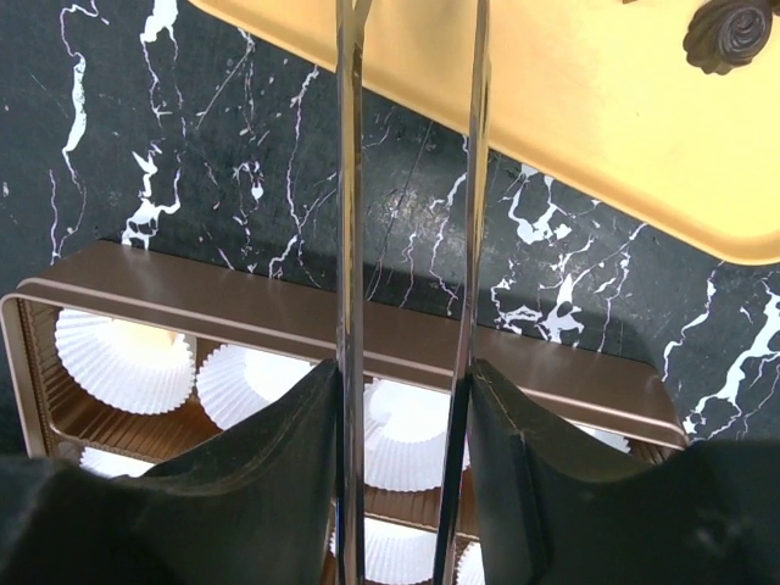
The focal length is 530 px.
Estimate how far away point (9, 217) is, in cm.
28.4
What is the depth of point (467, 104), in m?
0.224
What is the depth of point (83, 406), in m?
0.293
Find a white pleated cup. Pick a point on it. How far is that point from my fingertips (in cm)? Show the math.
Where the fingertips would meet: at (403, 365), depth ≈ 14.9 cm
White pleated cup: at (127, 360), depth ≈ 27.6 cm
Forward = object depth − fingertip depth = 27.6 − 14.9 = 12.7 cm
Right of the fingertips ≈ -14.7 cm
Down from the fingertips ≈ 1.4 cm
Distance = √(forward² + right² + down²) = √(12.7² + (-14.7)² + 1.4²) = 19.5 cm
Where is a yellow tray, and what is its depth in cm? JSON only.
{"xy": [741, 157], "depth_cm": 22.1}
